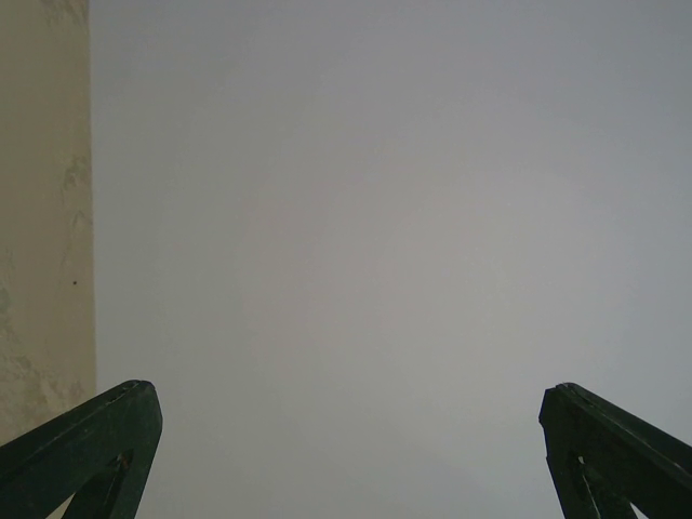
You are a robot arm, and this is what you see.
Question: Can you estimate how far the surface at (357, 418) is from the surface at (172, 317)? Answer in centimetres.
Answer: It's about 28.1 centimetres.

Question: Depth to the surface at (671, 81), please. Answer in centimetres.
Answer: Close to 57.7 centimetres.

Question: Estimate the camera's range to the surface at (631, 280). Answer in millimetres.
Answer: It's 558 millimetres away.

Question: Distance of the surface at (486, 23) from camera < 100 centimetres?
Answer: Yes.

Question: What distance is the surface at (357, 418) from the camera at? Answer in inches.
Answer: Close to 21.8 inches.

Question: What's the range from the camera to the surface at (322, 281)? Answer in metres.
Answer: 0.567 metres or so.

